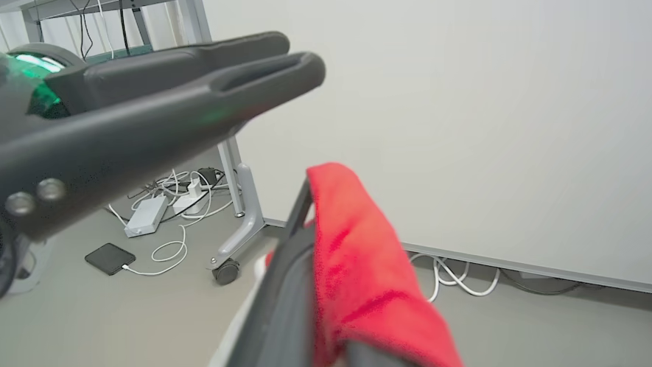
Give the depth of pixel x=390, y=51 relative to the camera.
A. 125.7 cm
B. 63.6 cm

B.

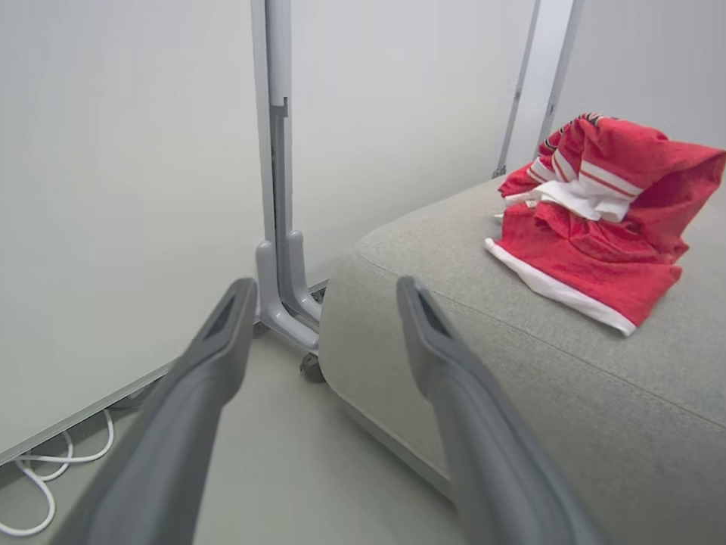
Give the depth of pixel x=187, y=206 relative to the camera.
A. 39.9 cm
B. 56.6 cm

B.

